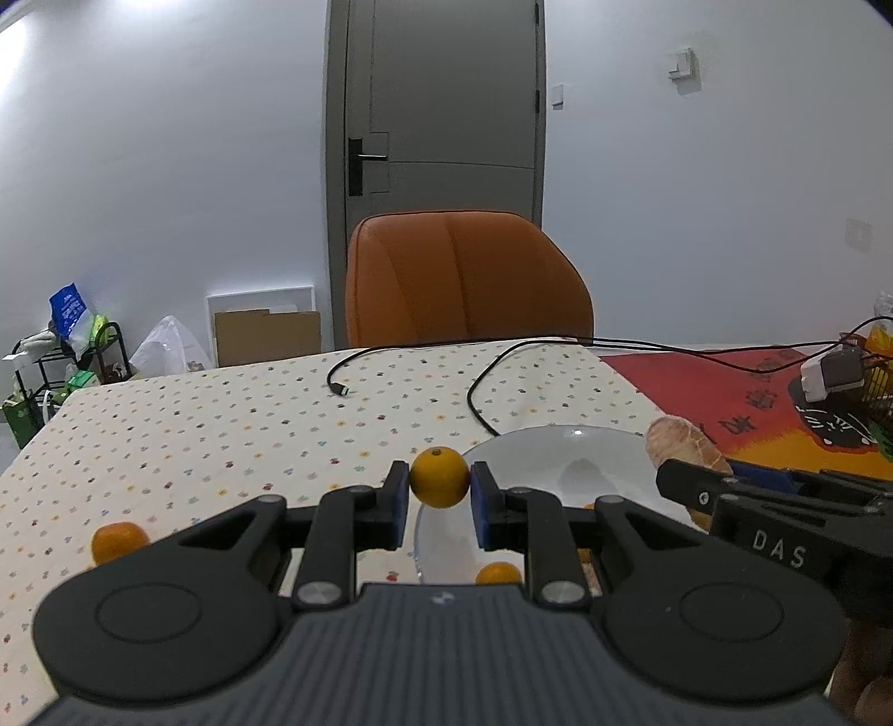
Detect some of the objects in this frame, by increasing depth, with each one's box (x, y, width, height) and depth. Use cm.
white plate: [414, 426, 278, 158]; 27.8 cm
brown leather chair: [345, 211, 248, 136]; 62.1 cm
white plastic bag: [130, 316, 83, 62]; 133.5 cm
white light switch: [549, 84, 15, 26]; 135.3 cm
gray door: [343, 0, 200, 237]; 139.2 cm
brown cardboard box: [214, 310, 107, 57]; 154.8 cm

